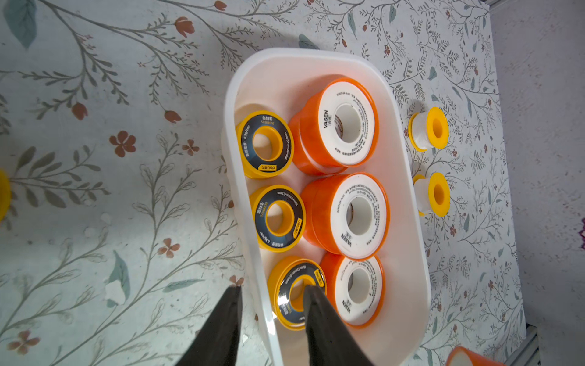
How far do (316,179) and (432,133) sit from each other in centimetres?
21.5

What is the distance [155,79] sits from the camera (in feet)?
0.526

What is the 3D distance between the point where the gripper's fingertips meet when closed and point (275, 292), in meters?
0.089

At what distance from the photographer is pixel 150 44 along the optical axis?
160 mm

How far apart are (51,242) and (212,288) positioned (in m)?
0.110

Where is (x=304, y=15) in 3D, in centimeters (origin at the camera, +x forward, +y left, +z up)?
(22.9, -2.9, 17.4)

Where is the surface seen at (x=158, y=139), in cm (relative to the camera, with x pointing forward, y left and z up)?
(16.1, 9.4, 3.1)

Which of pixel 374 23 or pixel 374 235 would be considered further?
pixel 374 23

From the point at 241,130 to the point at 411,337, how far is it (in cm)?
23.1

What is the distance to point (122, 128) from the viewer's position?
15.0 centimetres

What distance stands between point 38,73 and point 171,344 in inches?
7.79

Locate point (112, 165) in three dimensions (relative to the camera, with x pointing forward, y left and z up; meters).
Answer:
(0.147, 0.119, 0.011)

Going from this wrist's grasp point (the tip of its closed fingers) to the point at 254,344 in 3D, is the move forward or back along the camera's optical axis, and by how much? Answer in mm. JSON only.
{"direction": "back", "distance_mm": 32}

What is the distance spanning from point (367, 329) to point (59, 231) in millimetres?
263

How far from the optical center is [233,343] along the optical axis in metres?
0.066

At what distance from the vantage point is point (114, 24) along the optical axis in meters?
0.151

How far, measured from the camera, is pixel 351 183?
178 millimetres

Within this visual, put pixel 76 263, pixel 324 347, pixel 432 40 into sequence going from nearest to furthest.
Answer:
pixel 324 347 → pixel 76 263 → pixel 432 40

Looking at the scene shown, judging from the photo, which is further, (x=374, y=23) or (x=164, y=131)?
(x=374, y=23)

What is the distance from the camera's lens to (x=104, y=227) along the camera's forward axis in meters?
0.143

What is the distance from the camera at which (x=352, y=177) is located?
0.585ft

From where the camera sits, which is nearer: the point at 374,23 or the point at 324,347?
the point at 324,347

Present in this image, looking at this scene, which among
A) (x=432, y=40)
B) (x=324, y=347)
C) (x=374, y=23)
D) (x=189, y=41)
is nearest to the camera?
(x=324, y=347)

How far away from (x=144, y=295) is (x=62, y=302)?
0.045m

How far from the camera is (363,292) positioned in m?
0.213

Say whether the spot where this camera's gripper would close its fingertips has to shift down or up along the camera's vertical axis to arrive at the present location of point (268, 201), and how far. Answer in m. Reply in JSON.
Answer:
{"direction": "up", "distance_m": 0.034}

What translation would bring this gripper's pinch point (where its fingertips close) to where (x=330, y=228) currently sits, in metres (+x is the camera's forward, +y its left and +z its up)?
(0.074, -0.043, 0.013)
